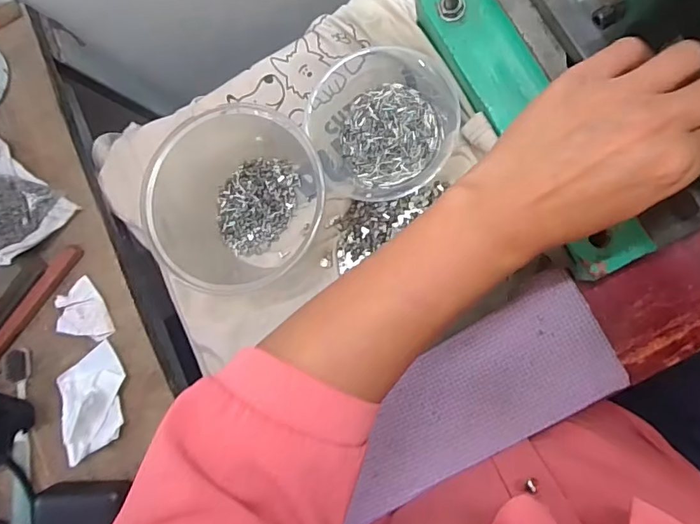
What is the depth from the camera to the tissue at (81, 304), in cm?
40.7
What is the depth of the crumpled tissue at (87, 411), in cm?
38.9
